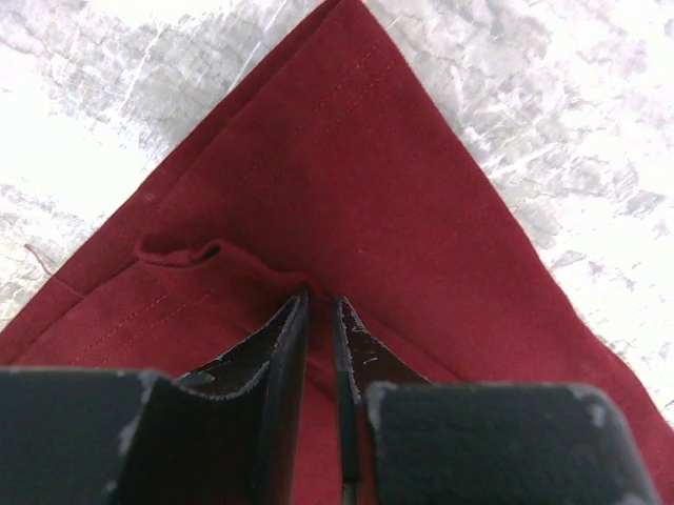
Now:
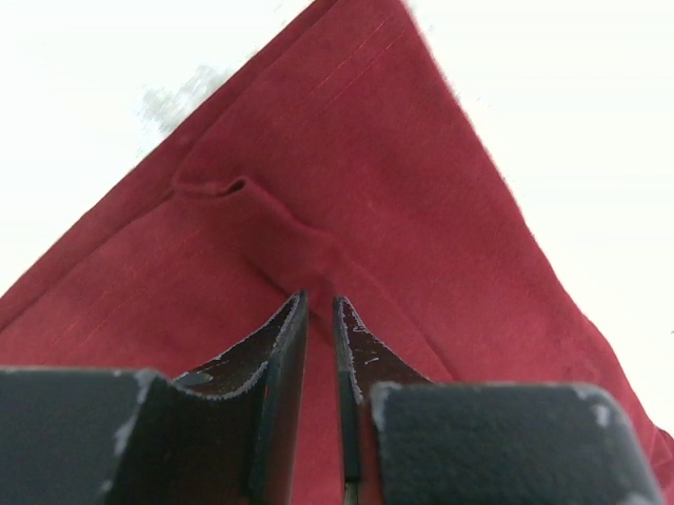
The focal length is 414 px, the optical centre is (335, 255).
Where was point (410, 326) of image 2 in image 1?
hidden
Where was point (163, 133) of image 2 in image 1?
[127, 192]
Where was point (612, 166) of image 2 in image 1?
[644, 193]
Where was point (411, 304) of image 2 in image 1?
[410, 349]
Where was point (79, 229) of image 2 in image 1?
[48, 293]
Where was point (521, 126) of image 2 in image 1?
[534, 157]
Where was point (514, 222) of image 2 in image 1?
[527, 259]
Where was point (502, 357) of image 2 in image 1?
hidden
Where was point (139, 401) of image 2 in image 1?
on the gripper
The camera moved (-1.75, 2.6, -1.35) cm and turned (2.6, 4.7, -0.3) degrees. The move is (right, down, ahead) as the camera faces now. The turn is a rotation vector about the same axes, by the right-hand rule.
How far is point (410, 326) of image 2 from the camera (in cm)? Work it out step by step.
Same point in image 1: hidden, so can't triangulate
Depth ≈ 19.3 cm
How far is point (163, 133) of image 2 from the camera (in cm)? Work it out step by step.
Same point in image 1: (127, 192)
Lens distortion: small
With the camera's turn undone = (127, 192) rotated by (-2.6, -4.7, 0.3) degrees = (84, 207)
Parallax in x = 84 − 163 = -79 px
Pixels from centre = 84 − 335 = -251 px
Depth = (focal length × move right − pixels from centre × move ahead) ÷ parallax = (414 × (-1.75) − (-251) × (-1.35)) ÷ (-79) = (-724.5 − 338.85) ÷ (-79) = -1063.35 ÷ (-79) = 13.5 cm
